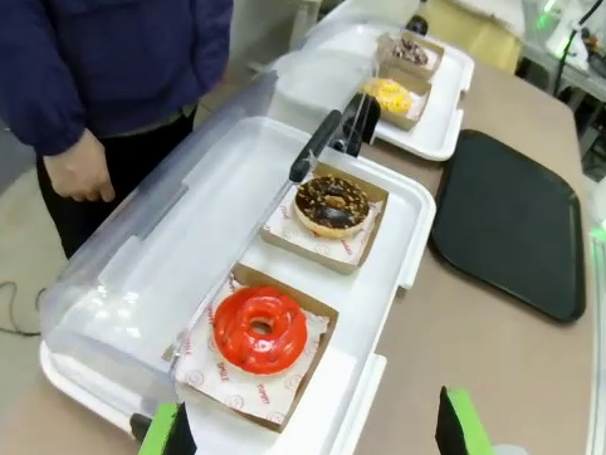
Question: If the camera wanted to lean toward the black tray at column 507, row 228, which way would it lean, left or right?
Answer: right

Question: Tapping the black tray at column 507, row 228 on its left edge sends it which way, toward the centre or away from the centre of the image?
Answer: away from the centre

